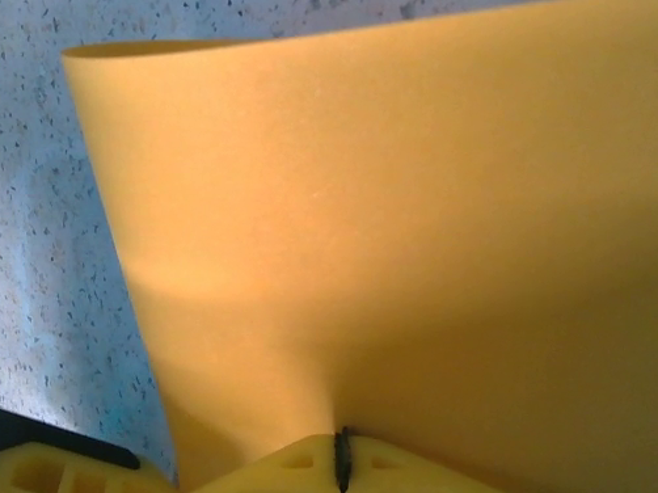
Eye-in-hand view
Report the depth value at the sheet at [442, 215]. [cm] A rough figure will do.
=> 7 cm
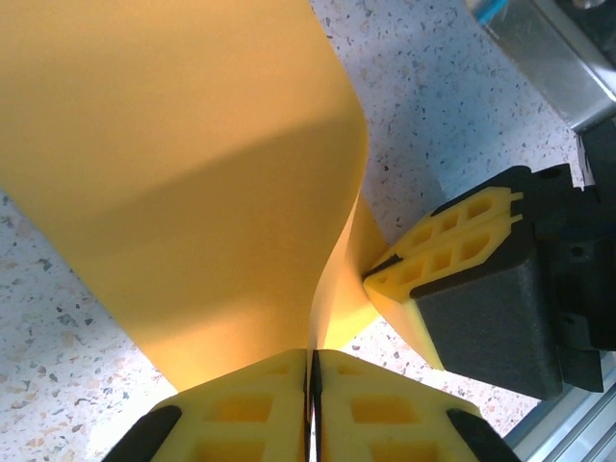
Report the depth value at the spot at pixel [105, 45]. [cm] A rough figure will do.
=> 11 cm
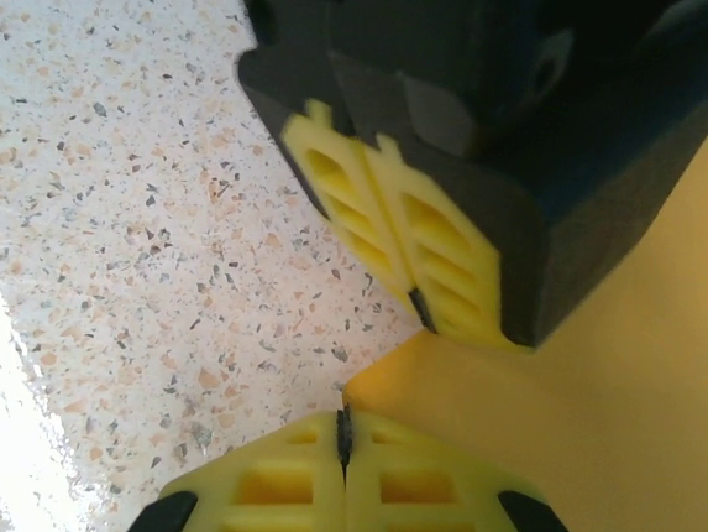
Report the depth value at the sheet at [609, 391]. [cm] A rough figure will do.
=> 13 cm
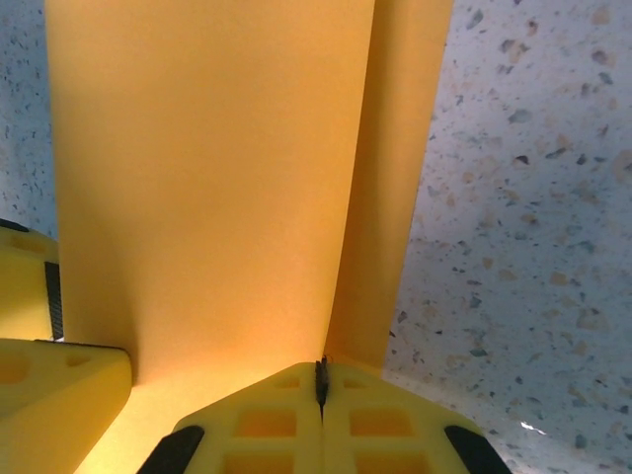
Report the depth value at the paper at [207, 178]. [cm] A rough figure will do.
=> 9 cm
